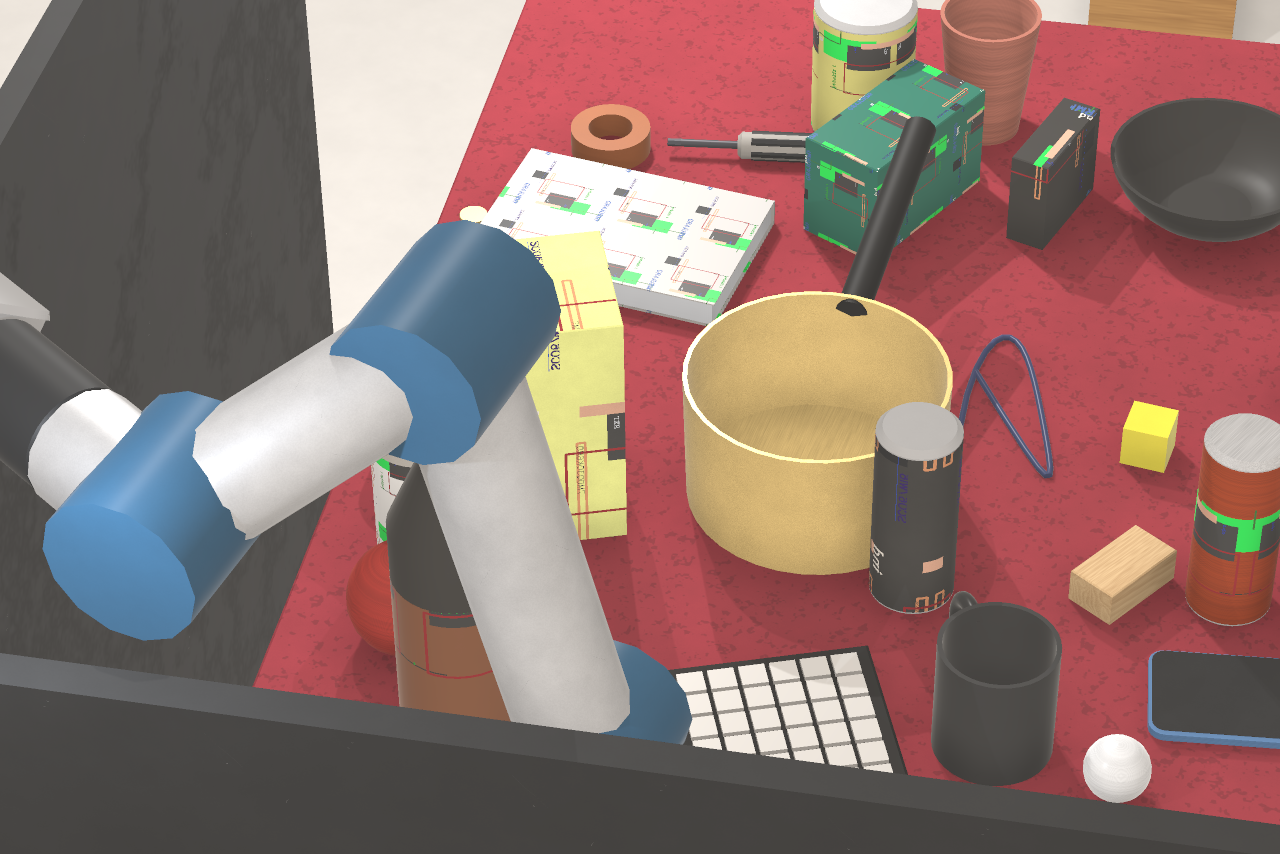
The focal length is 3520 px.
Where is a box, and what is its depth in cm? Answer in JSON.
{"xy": [1052, 173], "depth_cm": 242.5}
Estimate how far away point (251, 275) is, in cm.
275.7
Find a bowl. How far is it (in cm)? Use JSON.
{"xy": [1202, 167], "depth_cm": 252.2}
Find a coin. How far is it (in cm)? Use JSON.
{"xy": [473, 214], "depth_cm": 249.7}
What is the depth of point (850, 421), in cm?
231.6
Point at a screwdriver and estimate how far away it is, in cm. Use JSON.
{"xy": [757, 145], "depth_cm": 253.2}
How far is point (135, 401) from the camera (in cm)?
249.5
